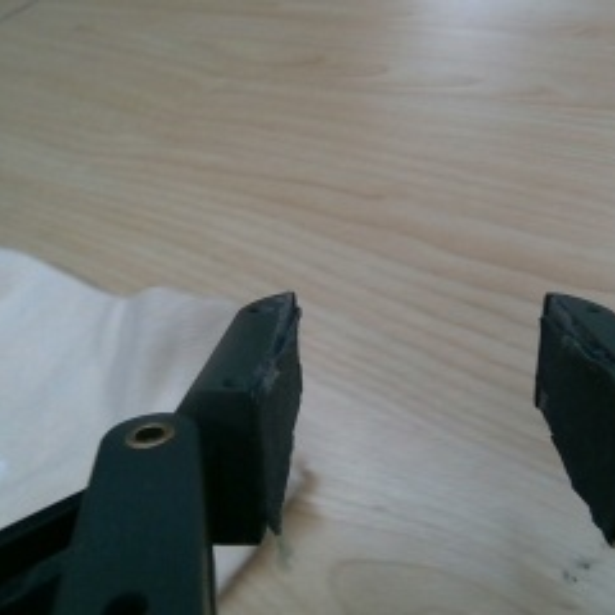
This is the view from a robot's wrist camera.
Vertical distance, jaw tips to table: 2 inches
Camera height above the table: 6 inches
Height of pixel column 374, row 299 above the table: 0 inches
